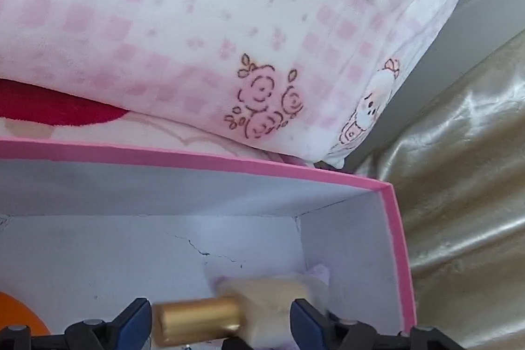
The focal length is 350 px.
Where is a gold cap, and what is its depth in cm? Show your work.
Pixel: (183, 323)
Opposite edges: (195, 300), (199, 341)
Size in the image = √((199 − 195)² + (341 − 300)²) = 41 px
True size ≈ 1.8 cm
Distance = focal length × true size / size in the image = 350 × 1.8 / 41 = 15.4 cm
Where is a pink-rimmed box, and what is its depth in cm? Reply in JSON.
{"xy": [77, 230], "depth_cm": 22.0}
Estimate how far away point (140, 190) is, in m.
0.190
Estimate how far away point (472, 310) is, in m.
0.502
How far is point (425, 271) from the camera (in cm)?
60.6
